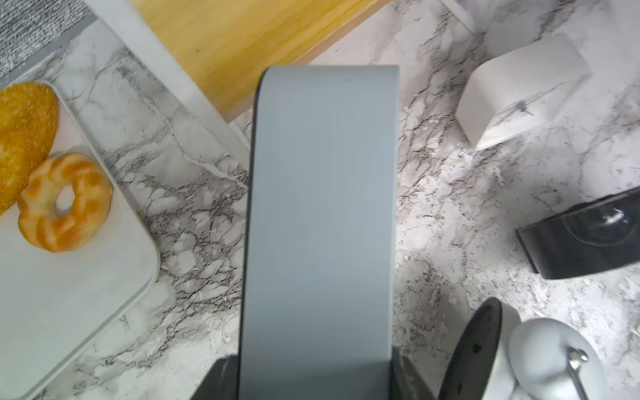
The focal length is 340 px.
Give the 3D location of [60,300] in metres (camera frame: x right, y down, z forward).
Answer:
(-0.271, 0.097, 0.352)

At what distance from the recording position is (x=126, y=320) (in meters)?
0.345

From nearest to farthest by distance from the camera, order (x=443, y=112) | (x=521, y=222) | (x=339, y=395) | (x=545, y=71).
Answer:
(x=339, y=395) → (x=545, y=71) → (x=521, y=222) → (x=443, y=112)

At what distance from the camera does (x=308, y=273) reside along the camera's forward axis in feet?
0.270

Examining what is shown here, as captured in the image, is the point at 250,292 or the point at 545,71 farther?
the point at 545,71

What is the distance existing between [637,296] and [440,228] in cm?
17.1

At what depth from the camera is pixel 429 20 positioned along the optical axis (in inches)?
14.85

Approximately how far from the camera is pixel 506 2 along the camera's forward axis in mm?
374

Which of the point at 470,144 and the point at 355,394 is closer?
the point at 355,394

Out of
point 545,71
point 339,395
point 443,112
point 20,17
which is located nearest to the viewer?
point 339,395

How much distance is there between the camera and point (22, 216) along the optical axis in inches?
13.73

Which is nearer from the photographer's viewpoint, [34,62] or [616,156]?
[616,156]

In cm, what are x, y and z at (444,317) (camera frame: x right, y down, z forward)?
(11.3, 9.9, 32.4)

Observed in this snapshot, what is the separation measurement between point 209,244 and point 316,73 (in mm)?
299

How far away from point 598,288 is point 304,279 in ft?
1.143

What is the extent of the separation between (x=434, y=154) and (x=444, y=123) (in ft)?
0.108

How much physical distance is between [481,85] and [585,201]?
154 mm

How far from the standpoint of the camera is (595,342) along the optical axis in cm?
31.1

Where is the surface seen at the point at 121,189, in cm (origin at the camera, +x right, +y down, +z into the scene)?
(-22.0, -1.1, 37.0)

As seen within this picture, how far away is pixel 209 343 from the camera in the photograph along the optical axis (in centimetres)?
33.5

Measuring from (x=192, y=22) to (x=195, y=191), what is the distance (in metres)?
0.189

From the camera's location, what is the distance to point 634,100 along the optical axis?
345 mm

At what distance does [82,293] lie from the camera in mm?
351
